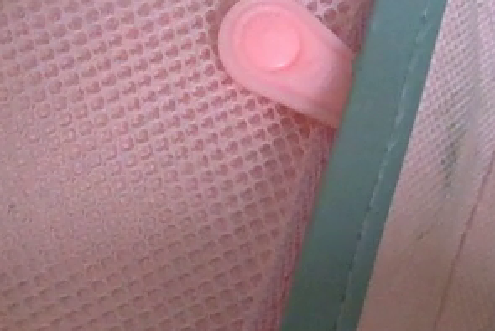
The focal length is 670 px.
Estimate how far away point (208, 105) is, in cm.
8.9
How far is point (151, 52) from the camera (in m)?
0.09
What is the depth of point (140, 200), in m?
0.09
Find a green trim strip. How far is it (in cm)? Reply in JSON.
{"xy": [351, 249], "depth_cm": 9.1}
